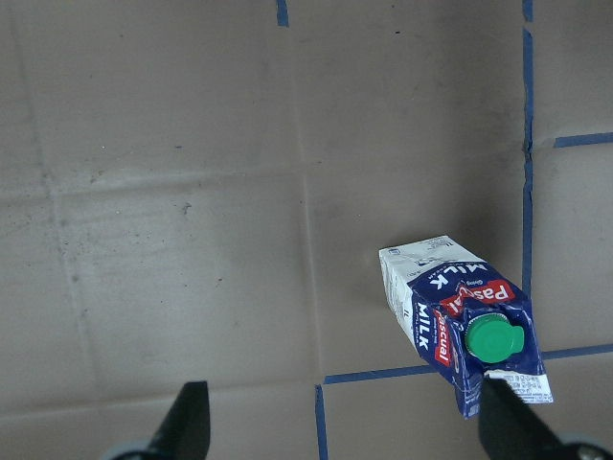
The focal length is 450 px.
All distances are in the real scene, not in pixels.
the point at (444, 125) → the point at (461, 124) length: 0.017 metres.
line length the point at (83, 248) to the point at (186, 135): 0.158 metres.
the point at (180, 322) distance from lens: 0.477 metres.
